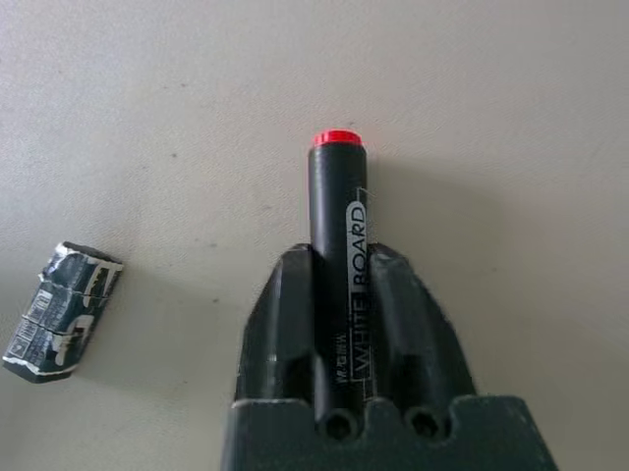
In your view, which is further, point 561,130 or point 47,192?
point 47,192

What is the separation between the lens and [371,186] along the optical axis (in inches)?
5.13

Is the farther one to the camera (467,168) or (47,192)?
(47,192)

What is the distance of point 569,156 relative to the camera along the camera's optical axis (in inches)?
4.80

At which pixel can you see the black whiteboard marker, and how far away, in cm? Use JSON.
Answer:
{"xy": [339, 210], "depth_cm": 11.1}

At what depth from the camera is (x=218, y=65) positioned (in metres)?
0.150

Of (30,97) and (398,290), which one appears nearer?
(398,290)

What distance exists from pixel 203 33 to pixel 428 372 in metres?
0.150

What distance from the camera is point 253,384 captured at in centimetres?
7.2

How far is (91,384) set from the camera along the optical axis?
0.419 feet

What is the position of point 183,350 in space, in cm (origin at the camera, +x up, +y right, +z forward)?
(-3.8, -4.1, 12.6)

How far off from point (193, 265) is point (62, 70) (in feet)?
0.353

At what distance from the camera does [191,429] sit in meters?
0.119

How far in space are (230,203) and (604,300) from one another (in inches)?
4.72

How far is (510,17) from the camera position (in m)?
0.137

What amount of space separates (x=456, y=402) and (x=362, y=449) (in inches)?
0.68

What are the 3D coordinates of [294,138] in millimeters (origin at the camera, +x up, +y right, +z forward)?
(34, -5, 139)

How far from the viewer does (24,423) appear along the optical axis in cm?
12.8
